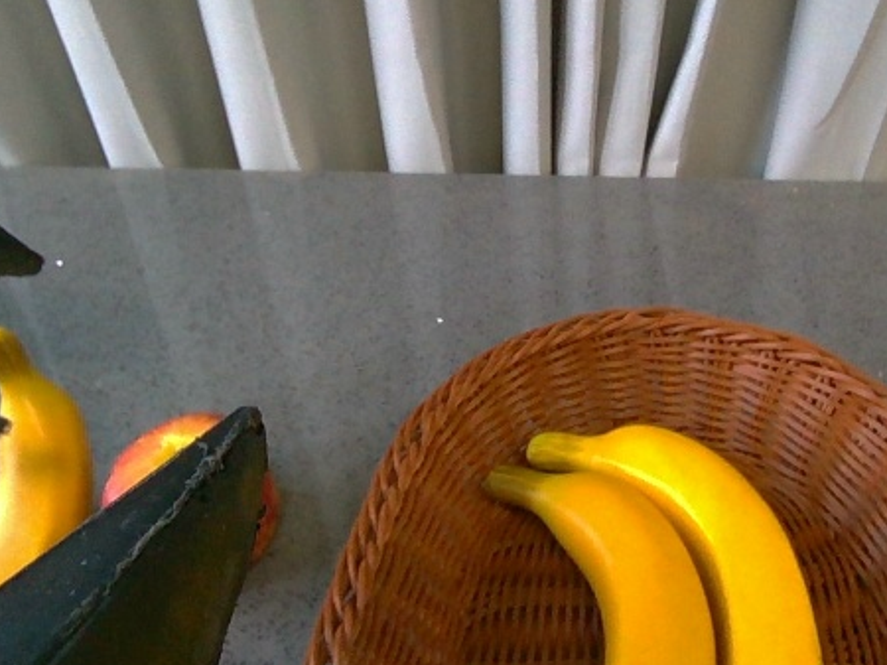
whats the distance to the brown woven wicker basket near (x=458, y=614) from the gripper fingers
A rough figure will do. Reply in plain English. It's 242 millimeters.
